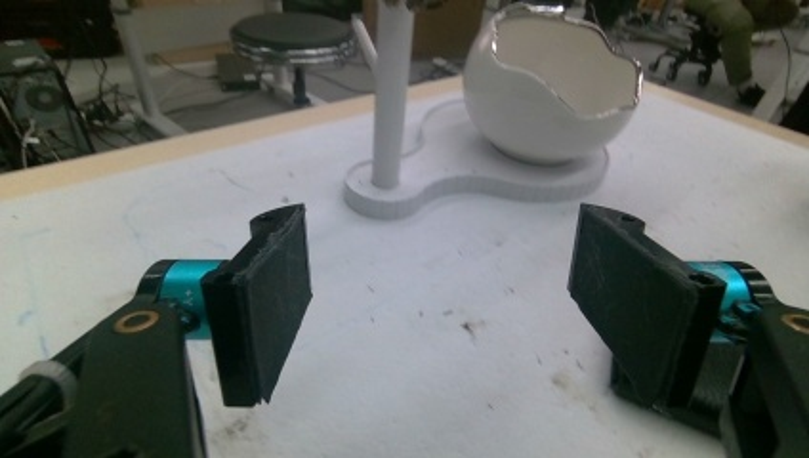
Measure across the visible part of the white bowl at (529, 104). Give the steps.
Real size ≈ 12.2 cm
Opposite edges: (472, 50), (622, 125)
Apparent size = √((622 - 472)² + (125 - 50)²) = 168 px
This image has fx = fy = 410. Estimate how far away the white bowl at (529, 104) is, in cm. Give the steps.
Distance from the camera = focal length · real size / apparent size = 410 · 12.2 / 168 = 29.8 cm
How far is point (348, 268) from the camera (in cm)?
24.2
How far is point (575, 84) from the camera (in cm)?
35.1
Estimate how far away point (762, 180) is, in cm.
38.8
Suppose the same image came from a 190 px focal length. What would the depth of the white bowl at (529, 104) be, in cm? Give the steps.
Distance from the camera = focal length · real size / apparent size = 190 · 12.2 / 168 = 13.8 cm
